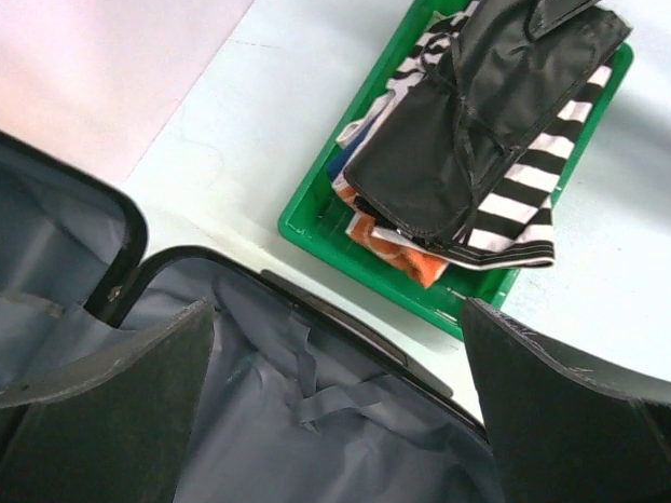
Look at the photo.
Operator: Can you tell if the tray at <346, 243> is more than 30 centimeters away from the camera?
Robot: yes
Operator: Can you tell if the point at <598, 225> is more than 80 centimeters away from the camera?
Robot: no
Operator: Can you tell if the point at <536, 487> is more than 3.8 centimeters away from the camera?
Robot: yes
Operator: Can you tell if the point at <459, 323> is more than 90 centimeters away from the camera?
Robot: no
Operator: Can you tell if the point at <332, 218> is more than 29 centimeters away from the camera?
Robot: yes
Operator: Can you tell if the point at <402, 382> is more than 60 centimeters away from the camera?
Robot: no
